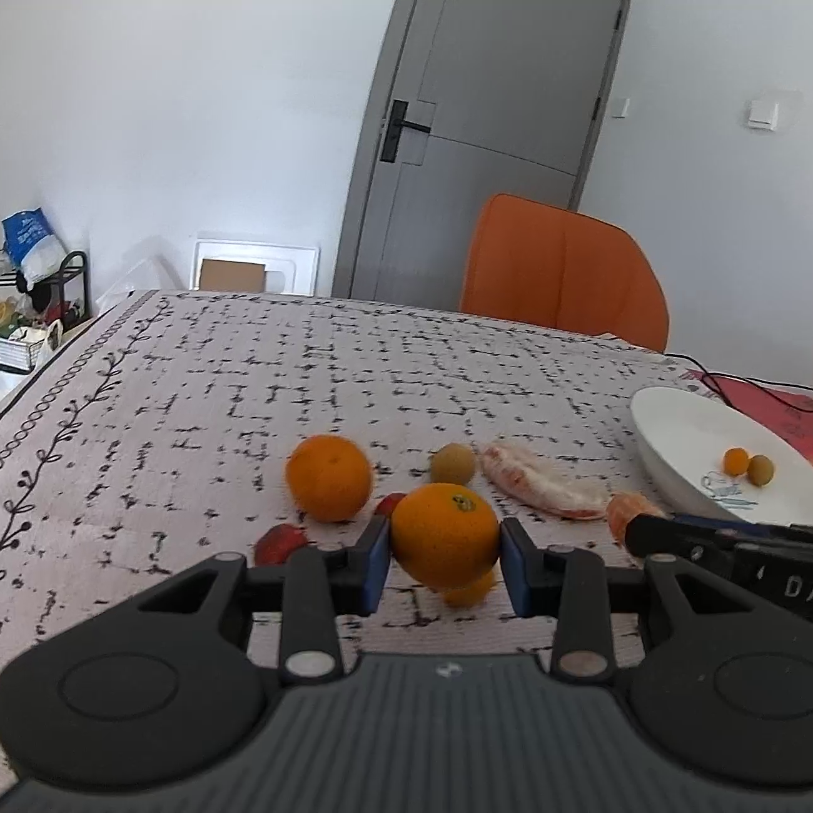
1. If the image is turned a quarter turn counterclockwise, does the rough tan-brown round fruit at pixel x=759, y=469 end up lower or higher than the yellow-green fruit at pixel x=453, y=464?
Higher
2. If sunlight bounced off a mirror at the yellow-green fruit at pixel x=453, y=464 and landed on the whole orange at pixel x=328, y=475, which way in the frame would the reflected light travel, left or right?
Left
3. Which way should the rough tan-brown round fruit at pixel x=759, y=469 be pushed to move it toward the nearest side edge of the photo, left or right?
Right
4. What sign is the white bowl at pixel x=686, y=433's horizontal offset from centre if leftward counts as positive, positive or negative?
Negative
